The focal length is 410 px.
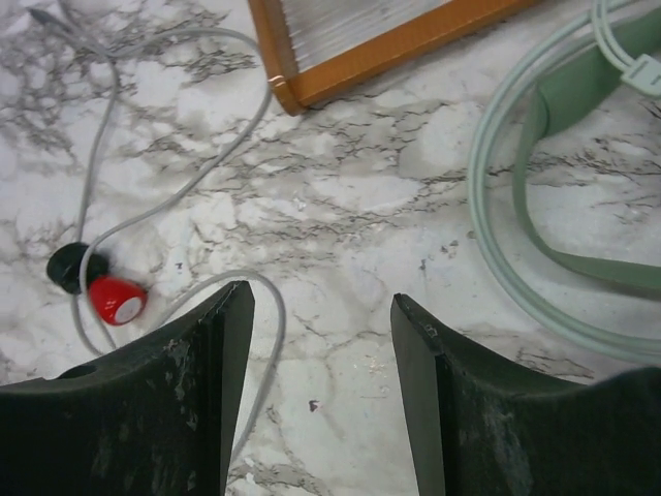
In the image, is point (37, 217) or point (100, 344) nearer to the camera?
point (100, 344)

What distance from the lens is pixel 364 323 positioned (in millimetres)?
270

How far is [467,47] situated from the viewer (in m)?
0.26

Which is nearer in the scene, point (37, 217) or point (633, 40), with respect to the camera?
point (633, 40)

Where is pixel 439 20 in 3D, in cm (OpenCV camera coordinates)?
(6.3, -13.8, 24.0)

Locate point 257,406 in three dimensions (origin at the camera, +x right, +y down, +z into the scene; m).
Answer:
(-0.055, 0.113, 0.294)

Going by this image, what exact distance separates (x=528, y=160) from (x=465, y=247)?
0.208 feet

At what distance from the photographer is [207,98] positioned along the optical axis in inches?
12.94

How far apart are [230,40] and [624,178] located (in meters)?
0.29

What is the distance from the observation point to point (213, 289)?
314mm

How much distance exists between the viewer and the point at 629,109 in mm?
224

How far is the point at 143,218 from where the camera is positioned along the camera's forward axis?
1.089 ft

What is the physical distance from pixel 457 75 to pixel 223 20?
0.652 ft

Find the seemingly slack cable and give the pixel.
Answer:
(281,322)

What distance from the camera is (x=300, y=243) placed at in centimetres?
29.1

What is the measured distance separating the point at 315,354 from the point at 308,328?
0.02 m

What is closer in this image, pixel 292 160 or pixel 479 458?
pixel 479 458

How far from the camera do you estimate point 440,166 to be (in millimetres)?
259
